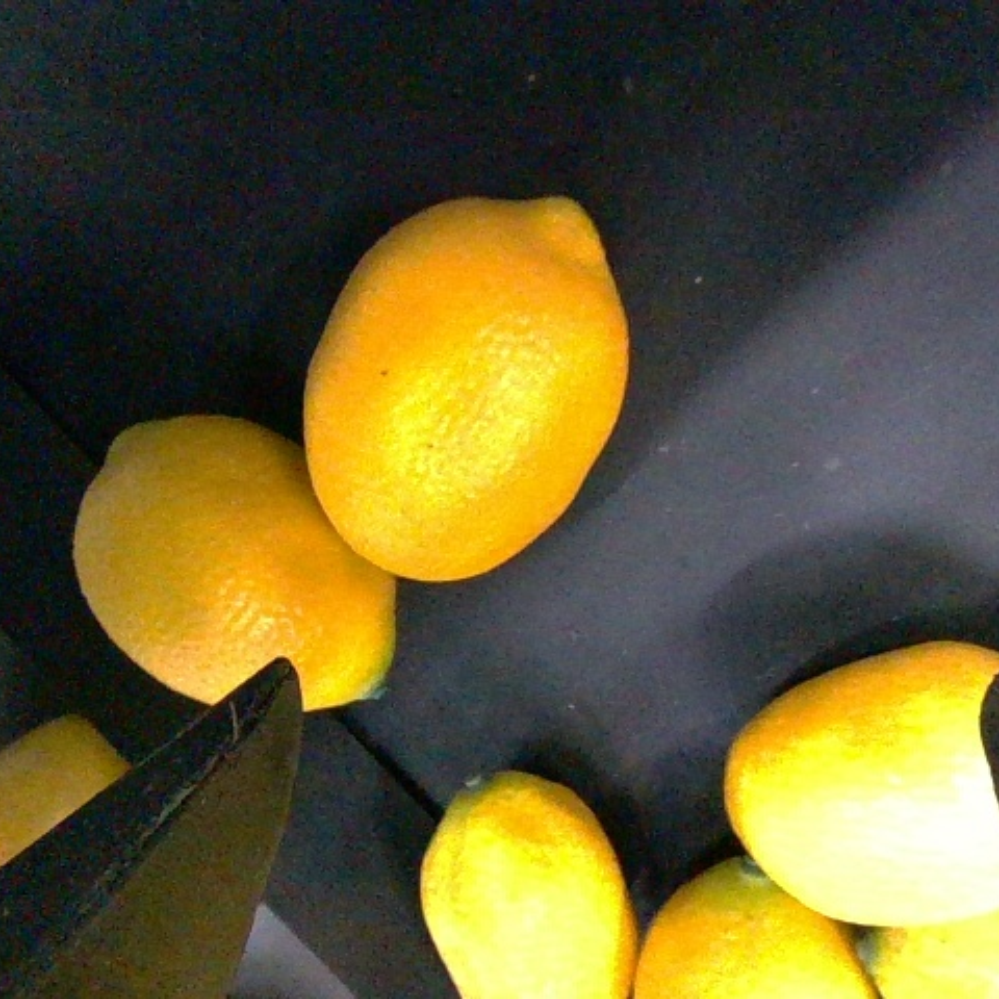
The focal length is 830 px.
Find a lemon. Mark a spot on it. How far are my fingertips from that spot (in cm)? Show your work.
Where the fingertips would meet: at (638, 695), depth ≈ 10.0 cm
Lemon: at (527, 914), depth ≈ 20.6 cm
Forward = object depth − fingertip depth = 20.6 − 10.0 = 10.6 cm
Right of the fingertips ≈ -1.9 cm
Down from the fingertips ≈ 7.9 cm
Total distance = √(forward² + right² + down²) = √(10.6² + (-1.9)² + 7.9²) = 13.4 cm
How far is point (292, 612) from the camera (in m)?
0.190
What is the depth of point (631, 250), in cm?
19.6
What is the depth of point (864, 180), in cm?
17.6
